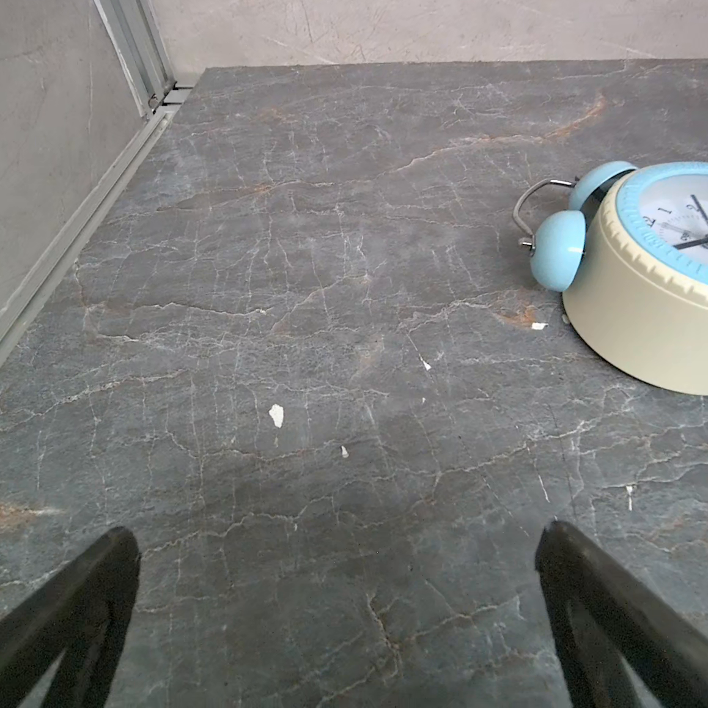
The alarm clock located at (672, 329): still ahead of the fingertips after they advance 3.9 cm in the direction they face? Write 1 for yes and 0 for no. 1
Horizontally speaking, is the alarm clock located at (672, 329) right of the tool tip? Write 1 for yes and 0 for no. 1
